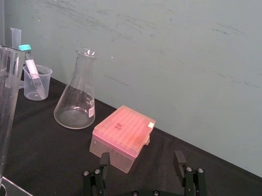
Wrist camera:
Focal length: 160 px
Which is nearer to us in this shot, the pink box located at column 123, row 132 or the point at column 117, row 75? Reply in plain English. The pink box located at column 123, row 132.
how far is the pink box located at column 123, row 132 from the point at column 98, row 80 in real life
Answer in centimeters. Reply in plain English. Somewhere around 50.7cm.
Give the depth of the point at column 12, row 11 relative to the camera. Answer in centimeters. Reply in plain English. I'd say 79.5cm.
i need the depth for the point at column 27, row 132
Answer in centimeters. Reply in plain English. I'd estimate 28.7cm.
